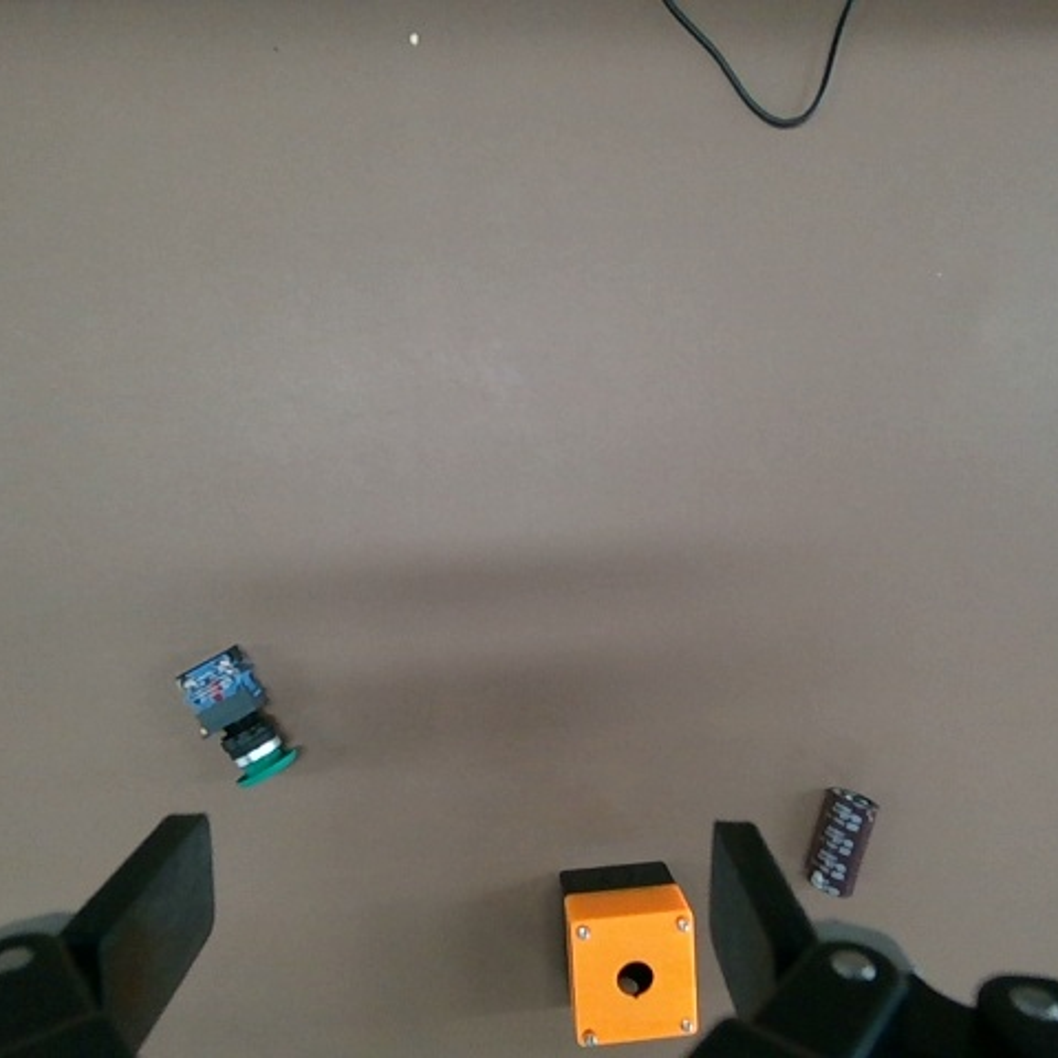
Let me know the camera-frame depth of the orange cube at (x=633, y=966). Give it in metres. Around 0.510 m
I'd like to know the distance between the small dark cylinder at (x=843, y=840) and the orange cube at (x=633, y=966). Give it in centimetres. Around 15.7 cm
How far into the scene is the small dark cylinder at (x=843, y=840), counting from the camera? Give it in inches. Around 21.5 in
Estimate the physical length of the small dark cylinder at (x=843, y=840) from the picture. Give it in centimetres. Around 6.9 cm
